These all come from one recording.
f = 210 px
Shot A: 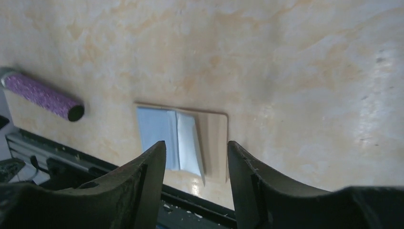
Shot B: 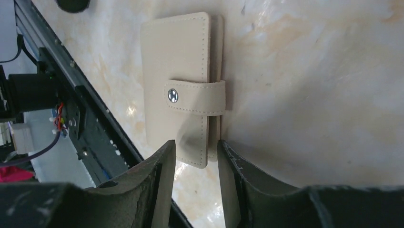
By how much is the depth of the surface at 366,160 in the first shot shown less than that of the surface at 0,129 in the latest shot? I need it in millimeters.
815mm

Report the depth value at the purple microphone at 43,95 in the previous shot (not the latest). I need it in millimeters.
approx. 383mm

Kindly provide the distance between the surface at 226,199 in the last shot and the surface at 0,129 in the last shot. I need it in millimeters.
approx. 1376mm

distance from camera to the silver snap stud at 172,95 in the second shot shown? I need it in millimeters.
approx. 147mm

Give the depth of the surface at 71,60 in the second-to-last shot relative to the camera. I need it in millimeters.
approx. 368mm

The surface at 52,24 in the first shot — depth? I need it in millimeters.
approx. 366mm

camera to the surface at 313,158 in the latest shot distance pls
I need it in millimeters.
approx. 111mm

